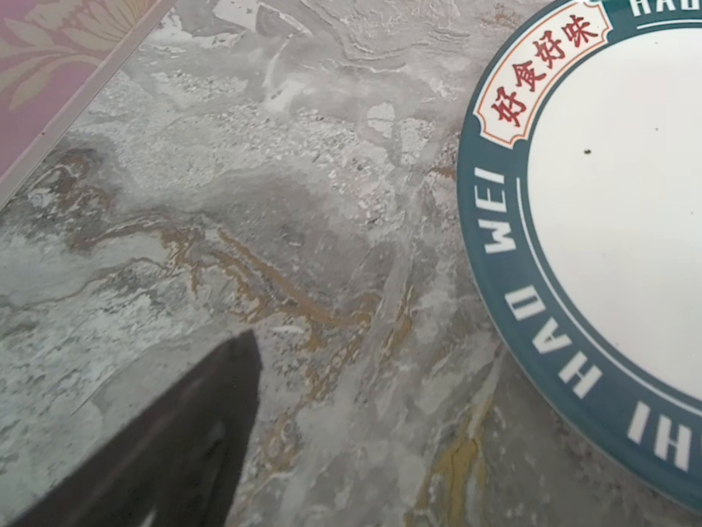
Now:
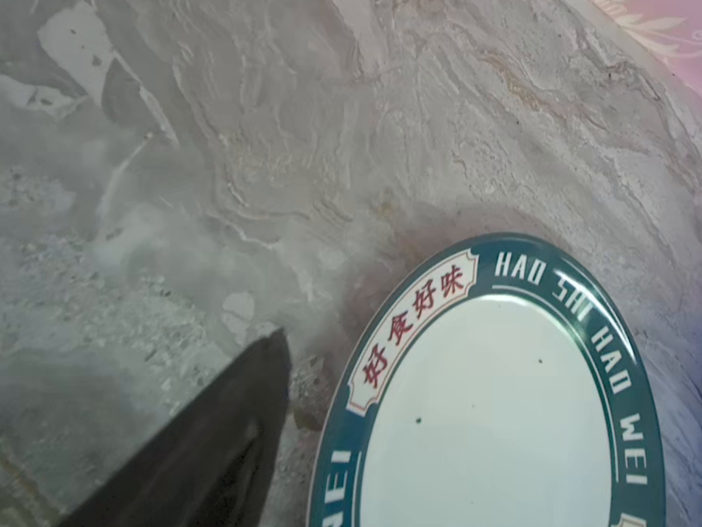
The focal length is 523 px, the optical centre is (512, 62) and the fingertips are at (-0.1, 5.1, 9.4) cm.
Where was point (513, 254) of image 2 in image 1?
out of view
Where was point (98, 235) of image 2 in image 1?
[266, 97]
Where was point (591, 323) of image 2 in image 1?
out of view
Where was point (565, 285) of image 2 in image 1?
out of view
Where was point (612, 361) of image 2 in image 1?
out of view
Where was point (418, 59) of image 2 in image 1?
out of view
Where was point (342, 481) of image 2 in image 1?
[499, 197]
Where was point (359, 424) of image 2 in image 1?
[506, 153]
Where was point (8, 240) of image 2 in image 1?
[210, 115]
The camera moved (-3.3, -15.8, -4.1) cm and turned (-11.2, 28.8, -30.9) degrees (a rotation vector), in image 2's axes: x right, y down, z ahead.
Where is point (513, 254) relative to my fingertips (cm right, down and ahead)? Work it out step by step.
Match in image 1: out of view, so can't triangulate
Depth by eye: about 26.3 cm
Right of the camera: about 0.1 cm
Down from the camera: about 9.0 cm
Offset = (right, down, depth) - fingertips = (0.1, 9.0, 26.3) - (-0.1, 5.1, 9.4) = (0.2, 3.9, 16.9) cm
Between the fingers? no
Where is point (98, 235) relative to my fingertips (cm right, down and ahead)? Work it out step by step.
Match in image 1: (266, 97)
Lens distortion: small
Without the rotation = (266, 97) rotated by (11.2, -28.8, 30.9) degrees = (-147, -320)
Shift in y = -320 - 235 = -555 px
Pixels from centre = -320 - 62 = -382 px
Depth = (focal length * move down - pixels from centre * move ahead) / shift = (523 * (-15.8) - (-382) * (-4.1)) / (-555) = (-8263.4 - 1566.2) / (-555) = -9829.6 / (-555) = 17.7 cm
Right of the camera: about -14.1 cm
Down from the camera: about 5.5 cm
Offset = (right, down, depth) - fingertips = (-14.1, 5.5, 17.7) - (-0.1, 5.1, 9.4) = (-14.0, 0.4, 8.3) cm
Between the fingers? no
